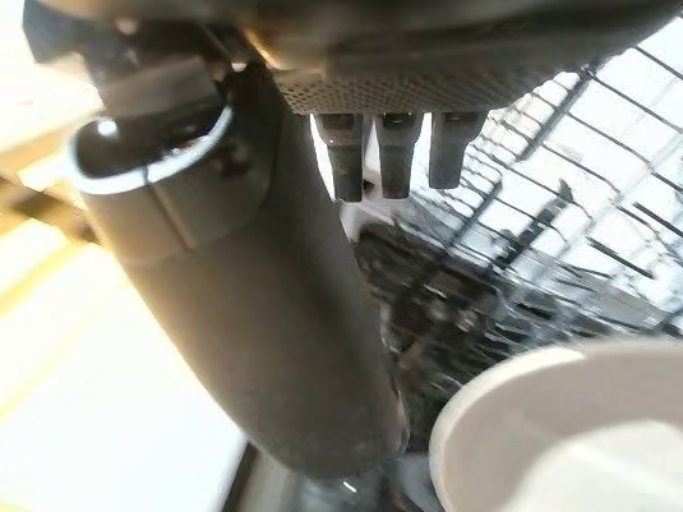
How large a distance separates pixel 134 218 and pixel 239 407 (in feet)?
0.137

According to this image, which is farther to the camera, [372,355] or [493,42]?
[372,355]

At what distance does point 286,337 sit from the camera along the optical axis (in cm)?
6.5

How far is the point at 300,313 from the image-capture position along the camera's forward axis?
0.065 metres

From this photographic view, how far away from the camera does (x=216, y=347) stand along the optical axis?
65 millimetres

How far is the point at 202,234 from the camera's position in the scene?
0.053m

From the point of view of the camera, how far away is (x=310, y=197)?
6.1 cm

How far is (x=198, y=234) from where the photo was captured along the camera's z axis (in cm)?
5.3

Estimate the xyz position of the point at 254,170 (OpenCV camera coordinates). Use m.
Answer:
(-0.012, -0.012, 0.053)

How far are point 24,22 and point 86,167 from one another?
1.7 centimetres

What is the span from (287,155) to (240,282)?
20mm

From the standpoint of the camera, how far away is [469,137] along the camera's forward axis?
108 mm

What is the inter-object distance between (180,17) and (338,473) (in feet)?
0.310

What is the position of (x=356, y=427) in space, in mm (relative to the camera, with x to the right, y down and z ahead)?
(3, 37, 84)

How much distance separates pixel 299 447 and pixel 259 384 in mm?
24

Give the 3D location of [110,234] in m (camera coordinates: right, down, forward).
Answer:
(-0.032, -0.003, 0.055)

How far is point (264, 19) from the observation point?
0.153 ft

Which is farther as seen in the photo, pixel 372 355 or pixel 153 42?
pixel 372 355

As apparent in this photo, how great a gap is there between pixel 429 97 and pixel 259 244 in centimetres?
3.9

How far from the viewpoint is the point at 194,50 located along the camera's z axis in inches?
1.87
